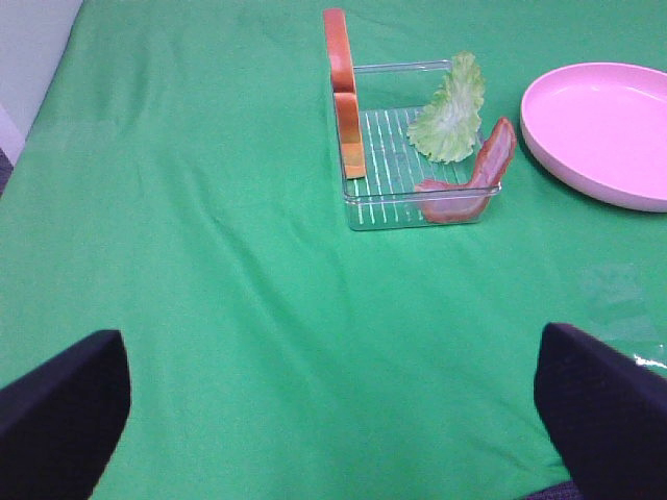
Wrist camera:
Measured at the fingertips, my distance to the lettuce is 440mm.
